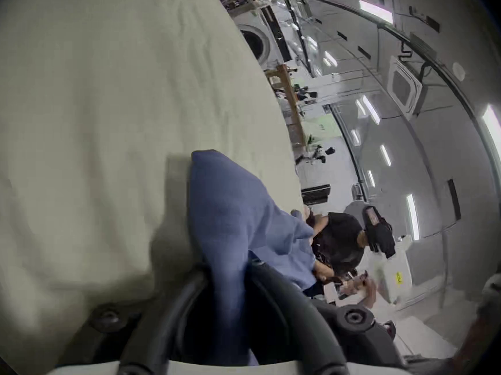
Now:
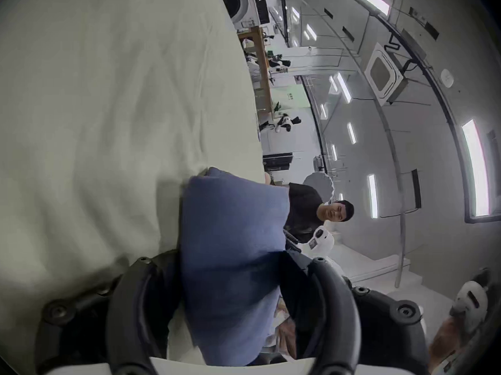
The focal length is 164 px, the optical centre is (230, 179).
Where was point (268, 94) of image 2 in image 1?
[299, 128]
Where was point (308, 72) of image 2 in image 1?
[335, 100]
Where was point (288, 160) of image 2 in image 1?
[326, 193]
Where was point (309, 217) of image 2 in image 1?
[349, 244]
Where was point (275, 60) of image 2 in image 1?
[302, 93]
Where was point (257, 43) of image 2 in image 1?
[284, 80]
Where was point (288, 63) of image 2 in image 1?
[315, 94]
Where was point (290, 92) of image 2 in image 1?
[321, 123]
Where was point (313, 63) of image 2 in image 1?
[338, 90]
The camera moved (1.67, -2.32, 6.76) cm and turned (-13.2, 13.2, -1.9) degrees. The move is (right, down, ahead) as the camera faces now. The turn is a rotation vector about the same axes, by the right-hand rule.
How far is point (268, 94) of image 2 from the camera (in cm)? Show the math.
In image 1: (299, 128)
Lens distortion: too large to triangulate
Depth by eye ≈ 195.2 cm
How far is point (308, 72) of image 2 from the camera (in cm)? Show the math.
In image 1: (335, 100)
Lens distortion: too large to triangulate
Depth by eye ≈ 561.1 cm
